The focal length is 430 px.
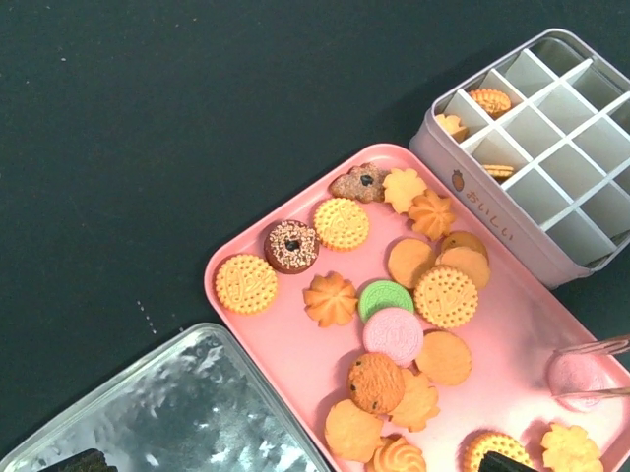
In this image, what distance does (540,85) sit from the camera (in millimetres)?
403

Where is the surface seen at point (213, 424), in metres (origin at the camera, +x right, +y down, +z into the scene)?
(-0.073, 0.134, 0.298)

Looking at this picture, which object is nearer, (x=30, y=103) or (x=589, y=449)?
(x=589, y=449)

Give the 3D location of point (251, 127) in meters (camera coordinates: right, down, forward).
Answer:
(-0.060, -0.101, 0.397)

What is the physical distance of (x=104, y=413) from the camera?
292 millimetres

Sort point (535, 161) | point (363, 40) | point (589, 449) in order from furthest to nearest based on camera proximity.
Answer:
1. point (363, 40)
2. point (535, 161)
3. point (589, 449)

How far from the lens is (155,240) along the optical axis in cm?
34.6

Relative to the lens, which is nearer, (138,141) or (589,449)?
(589,449)

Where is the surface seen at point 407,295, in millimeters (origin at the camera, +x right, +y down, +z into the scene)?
(72, 47, 343)

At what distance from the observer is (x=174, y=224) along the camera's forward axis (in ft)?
1.16

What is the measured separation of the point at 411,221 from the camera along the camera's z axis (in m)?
0.38

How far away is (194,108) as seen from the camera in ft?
1.31

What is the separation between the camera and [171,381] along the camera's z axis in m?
0.30

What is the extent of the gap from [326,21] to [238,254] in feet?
0.92

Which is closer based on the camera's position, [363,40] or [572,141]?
[572,141]

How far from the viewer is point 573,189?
1.212 ft

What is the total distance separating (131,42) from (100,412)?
34.5 cm

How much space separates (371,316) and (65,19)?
42.1cm

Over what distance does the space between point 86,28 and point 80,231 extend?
22.5 cm

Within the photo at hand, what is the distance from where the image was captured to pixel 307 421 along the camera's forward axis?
30.6 cm

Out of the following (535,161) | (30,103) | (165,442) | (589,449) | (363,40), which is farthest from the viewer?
(363,40)

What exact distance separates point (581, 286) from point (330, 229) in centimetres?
22.1

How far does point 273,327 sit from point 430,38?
1.147ft
